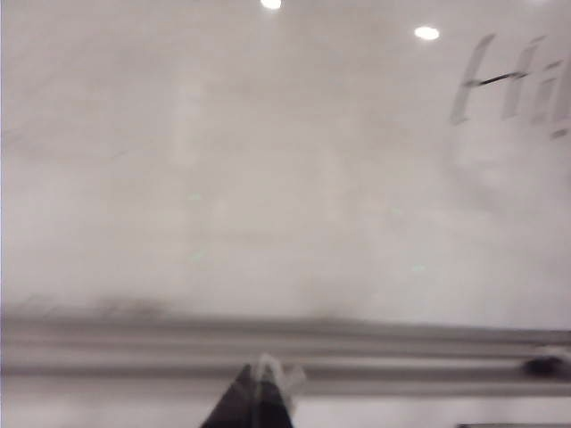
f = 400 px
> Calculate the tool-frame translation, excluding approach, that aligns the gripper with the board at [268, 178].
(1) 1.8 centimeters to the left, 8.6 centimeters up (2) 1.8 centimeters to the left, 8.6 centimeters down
2
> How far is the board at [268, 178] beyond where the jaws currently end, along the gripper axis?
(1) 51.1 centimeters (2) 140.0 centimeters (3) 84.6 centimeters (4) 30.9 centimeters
4
